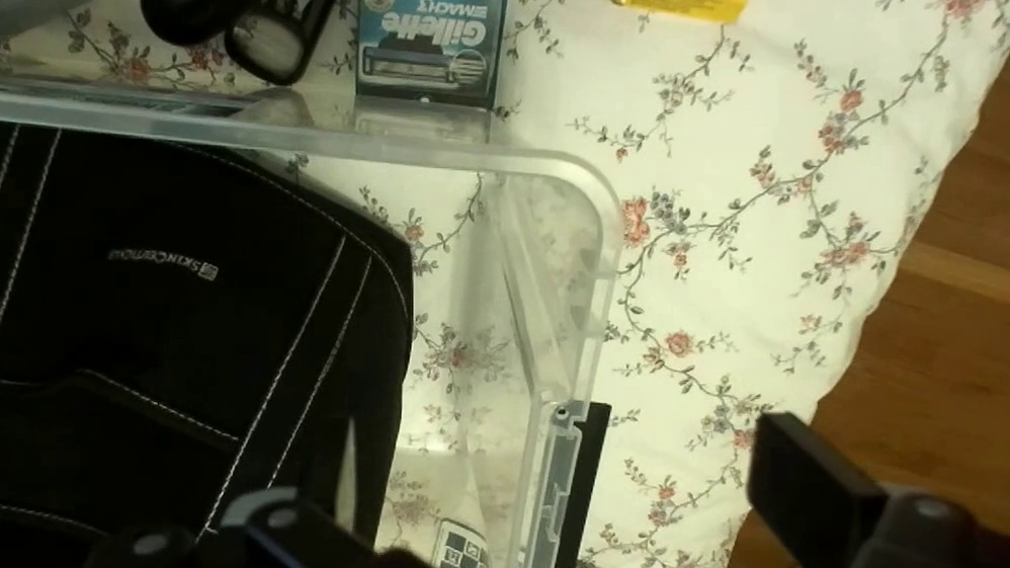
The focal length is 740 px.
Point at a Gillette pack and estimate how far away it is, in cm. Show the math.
Location: (427, 39)
Edges: (357, 28), (496, 45)
Size in the image = sqrt((496 - 357)**2 + (45 - 28)**2) = 140 px
Real size ~ 9.2 cm
Depth = focal length * real size / size in the image = 740 * 9.2 / 140 = 48.6 cm
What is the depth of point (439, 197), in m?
0.587
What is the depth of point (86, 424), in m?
0.443
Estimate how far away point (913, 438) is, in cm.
157.5
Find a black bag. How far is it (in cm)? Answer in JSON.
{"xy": [120, 314], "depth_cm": 45.7}
